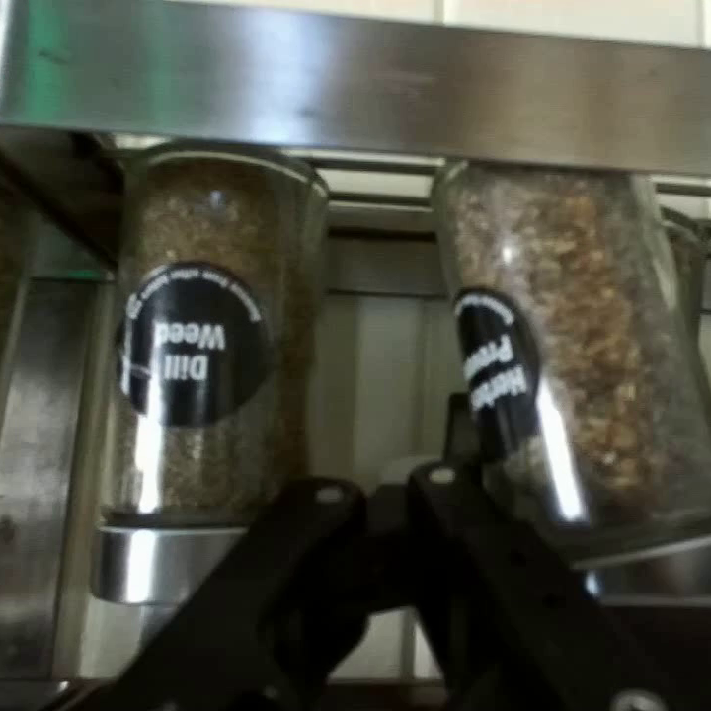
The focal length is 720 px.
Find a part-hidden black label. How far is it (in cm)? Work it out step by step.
Pixel: (195, 329)
Endpoints: (193, 262), (193, 426)
Apparent size = 426 − 262 = 164 px
Real size ≈ 3.1 cm
Distance = focal length × real size / apparent size = 720 × 3.1 / 164 = 13.6 cm
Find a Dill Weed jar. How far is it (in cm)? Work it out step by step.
Pixel: (221, 289)
Endpoints: (118, 332), (312, 347)
Apparent size = √((312 − 118)² + (347 − 332)²) = 195 px
Real size ≈ 3.7 cm
Distance = focal length × real size / apparent size = 720 × 3.7 / 195 = 13.7 cm
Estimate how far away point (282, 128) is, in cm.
12.1
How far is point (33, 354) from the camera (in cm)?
19.3
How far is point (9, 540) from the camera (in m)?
0.18
